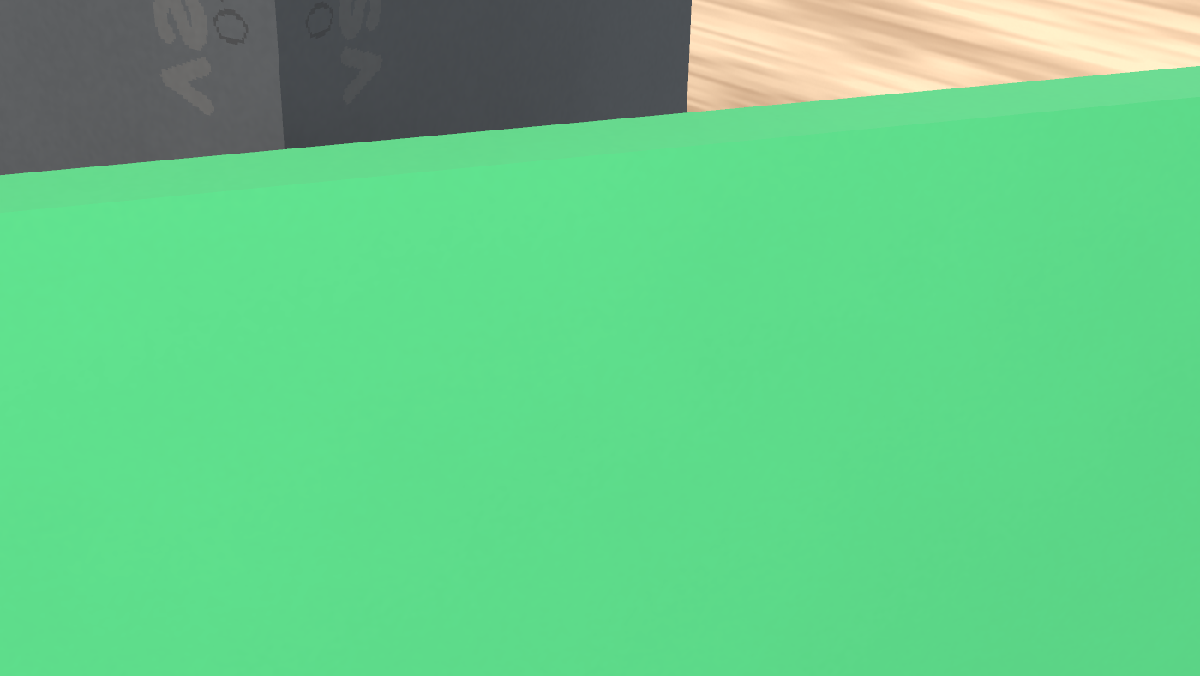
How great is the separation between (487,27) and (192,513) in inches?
2.08

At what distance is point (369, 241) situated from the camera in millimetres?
128

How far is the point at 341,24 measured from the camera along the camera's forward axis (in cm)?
14.0

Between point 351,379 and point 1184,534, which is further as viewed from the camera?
point 1184,534

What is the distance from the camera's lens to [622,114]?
18.6cm

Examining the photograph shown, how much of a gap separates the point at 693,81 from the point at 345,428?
611 mm

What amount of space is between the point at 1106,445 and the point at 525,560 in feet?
0.179

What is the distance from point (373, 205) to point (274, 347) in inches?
0.51

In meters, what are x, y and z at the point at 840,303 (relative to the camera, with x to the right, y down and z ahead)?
(0.020, -0.003, 0.143)

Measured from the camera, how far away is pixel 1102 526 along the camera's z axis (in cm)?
16.3

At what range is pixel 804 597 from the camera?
15.6cm

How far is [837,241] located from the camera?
140 millimetres

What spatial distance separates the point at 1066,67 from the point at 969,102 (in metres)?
0.494

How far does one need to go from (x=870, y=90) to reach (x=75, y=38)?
1.811 feet

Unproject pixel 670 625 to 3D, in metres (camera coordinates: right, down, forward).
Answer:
(0.006, 0.025, 0.152)

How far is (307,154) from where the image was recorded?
5.08 inches

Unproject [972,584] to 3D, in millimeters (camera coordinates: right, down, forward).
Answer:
(34, 23, 161)

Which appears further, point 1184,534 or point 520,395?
point 1184,534

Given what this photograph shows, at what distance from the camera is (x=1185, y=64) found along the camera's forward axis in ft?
1.911

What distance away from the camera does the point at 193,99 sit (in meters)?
0.140
